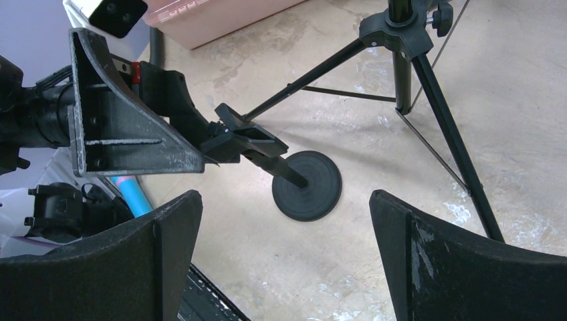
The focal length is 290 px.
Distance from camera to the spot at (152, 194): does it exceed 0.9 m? no
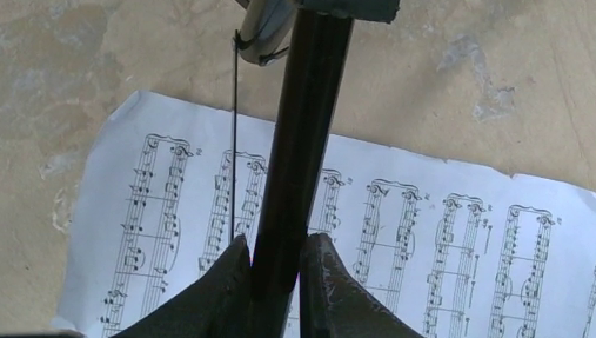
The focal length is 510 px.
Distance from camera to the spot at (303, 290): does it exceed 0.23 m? no
